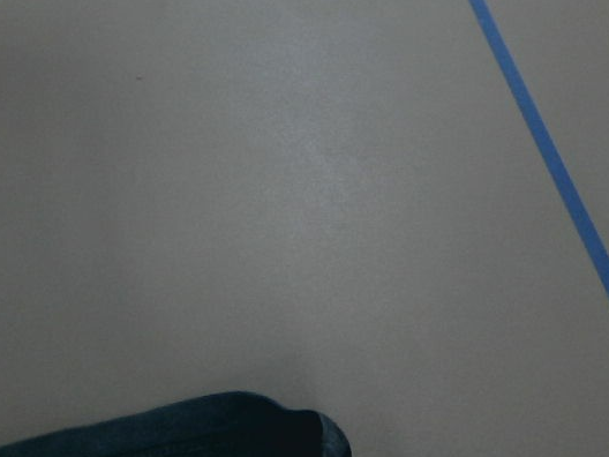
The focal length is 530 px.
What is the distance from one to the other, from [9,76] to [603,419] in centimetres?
36.1

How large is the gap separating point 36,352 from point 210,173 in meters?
0.122

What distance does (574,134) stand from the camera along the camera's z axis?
30.8 centimetres

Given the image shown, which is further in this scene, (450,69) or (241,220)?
(450,69)

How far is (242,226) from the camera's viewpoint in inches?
10.93

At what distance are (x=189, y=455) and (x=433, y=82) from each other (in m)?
0.241

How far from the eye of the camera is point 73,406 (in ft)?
0.791

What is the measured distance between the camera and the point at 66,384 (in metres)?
0.244

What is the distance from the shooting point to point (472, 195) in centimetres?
29.1

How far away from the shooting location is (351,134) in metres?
0.302

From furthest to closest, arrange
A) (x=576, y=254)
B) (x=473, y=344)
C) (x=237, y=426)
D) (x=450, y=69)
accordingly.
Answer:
(x=450, y=69) → (x=576, y=254) → (x=473, y=344) → (x=237, y=426)

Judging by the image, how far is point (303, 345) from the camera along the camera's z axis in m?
0.256

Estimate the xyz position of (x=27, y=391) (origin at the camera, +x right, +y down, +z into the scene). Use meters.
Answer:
(-0.127, 0.075, 0.243)

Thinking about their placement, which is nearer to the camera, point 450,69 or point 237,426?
point 237,426

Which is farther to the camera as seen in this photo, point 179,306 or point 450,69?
point 450,69

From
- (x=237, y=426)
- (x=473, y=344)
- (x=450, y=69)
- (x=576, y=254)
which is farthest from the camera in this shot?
(x=450, y=69)

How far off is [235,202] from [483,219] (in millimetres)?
133

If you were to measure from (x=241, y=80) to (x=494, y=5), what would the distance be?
0.171m

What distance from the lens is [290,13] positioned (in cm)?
33.4

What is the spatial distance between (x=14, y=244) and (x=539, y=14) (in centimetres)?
33.8

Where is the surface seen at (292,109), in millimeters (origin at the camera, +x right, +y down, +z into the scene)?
(-7, -68, 307)

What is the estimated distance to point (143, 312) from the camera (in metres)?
0.259

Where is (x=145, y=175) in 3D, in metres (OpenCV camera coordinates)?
(-0.085, -0.028, 0.287)
